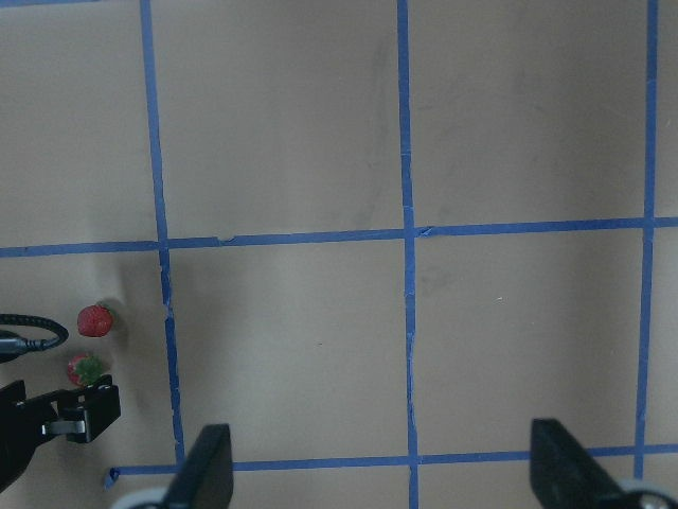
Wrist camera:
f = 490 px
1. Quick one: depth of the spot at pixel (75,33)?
466 millimeters.
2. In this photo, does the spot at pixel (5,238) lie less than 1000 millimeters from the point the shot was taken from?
Yes.
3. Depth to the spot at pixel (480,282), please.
489 millimeters.
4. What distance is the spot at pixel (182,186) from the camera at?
481 millimeters.
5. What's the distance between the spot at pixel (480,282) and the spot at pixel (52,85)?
459 millimeters.
